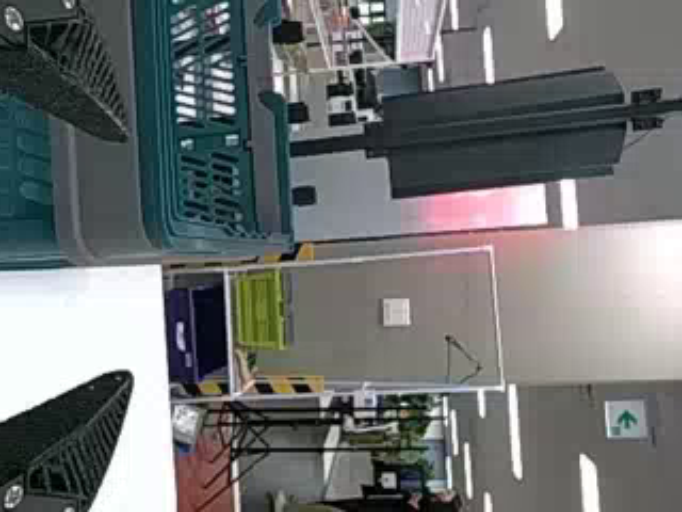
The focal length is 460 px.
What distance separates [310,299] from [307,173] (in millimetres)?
620

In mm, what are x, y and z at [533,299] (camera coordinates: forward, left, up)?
(2088, -845, -193)

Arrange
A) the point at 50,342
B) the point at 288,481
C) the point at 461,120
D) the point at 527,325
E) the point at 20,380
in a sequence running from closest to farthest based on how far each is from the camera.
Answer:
the point at 20,380, the point at 50,342, the point at 461,120, the point at 527,325, the point at 288,481

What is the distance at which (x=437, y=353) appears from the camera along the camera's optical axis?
2138 millimetres

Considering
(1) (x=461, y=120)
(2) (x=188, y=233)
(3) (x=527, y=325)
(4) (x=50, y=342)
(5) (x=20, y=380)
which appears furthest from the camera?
(3) (x=527, y=325)

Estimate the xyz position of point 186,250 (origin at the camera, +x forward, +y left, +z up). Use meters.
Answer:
(0.250, 0.085, 0.003)

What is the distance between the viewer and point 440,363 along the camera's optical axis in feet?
7.01

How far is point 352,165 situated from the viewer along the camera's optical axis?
2.26 meters

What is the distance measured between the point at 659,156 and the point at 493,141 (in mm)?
1767

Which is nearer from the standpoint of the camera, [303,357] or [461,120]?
[461,120]

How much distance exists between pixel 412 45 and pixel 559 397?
8.490 feet

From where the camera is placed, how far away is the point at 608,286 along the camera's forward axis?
6.736ft

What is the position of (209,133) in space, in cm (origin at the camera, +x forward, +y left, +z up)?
(51.3, 14.8, 13.8)

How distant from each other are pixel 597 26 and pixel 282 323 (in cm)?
305.2

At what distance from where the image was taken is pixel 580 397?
314.1 centimetres

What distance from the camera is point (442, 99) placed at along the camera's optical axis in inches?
58.38

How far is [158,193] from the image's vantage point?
0.705ft

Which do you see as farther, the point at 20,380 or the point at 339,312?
the point at 339,312

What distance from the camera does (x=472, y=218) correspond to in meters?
2.17

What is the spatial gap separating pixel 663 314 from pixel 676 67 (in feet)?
4.53

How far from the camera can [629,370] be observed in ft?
6.65

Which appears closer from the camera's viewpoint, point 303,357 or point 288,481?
point 303,357

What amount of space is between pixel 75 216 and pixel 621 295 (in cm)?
226.8
